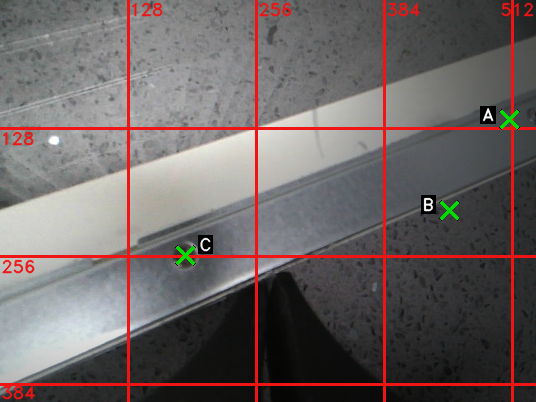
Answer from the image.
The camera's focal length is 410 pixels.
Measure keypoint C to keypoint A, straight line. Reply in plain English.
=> Keypoint A lies at a distance from keypoint C of about 11.2 cm.
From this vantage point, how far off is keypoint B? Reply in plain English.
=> Measured from the camera, keypoint B is 16.2 cm away.
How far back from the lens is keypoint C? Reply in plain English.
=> From the lens, keypoint C is about 10.7 cm away.
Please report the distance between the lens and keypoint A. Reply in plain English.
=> Keypoint A appears at a camera distance of 13.7 cm.
